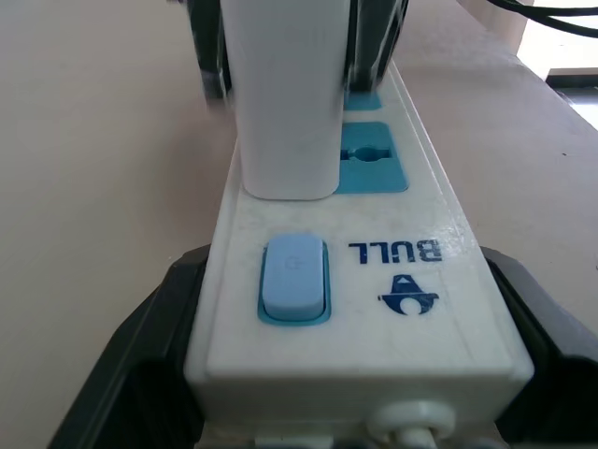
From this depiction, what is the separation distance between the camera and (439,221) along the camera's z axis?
0.08m

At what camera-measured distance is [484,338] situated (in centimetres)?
6.1

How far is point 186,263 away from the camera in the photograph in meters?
0.08

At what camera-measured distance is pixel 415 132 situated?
0.11 m

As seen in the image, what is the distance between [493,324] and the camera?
0.06 m

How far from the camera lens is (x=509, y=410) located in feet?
0.21

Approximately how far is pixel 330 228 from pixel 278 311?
0.082 feet

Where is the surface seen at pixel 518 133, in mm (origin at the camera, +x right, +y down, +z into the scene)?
(99, -42, 165)

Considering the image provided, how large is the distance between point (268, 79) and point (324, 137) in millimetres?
18

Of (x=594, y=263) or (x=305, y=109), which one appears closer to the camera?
(x=305, y=109)

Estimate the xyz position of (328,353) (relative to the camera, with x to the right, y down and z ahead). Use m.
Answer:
(0.005, 0.021, 0.060)

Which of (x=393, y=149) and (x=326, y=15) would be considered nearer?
(x=326, y=15)

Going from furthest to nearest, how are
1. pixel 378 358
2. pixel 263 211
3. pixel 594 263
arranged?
pixel 594 263 > pixel 263 211 > pixel 378 358

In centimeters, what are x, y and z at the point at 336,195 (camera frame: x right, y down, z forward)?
(0.9, -0.7, 8.9)

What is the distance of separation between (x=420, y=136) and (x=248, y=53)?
6.2cm

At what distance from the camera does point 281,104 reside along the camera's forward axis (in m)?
0.07

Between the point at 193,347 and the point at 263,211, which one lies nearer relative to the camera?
the point at 193,347

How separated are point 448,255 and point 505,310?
0.01 m

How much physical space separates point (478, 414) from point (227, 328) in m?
0.05

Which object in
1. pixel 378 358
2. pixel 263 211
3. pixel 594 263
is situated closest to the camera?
pixel 378 358

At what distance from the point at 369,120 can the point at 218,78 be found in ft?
0.19

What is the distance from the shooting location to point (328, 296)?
0.224ft

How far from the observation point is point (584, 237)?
119mm
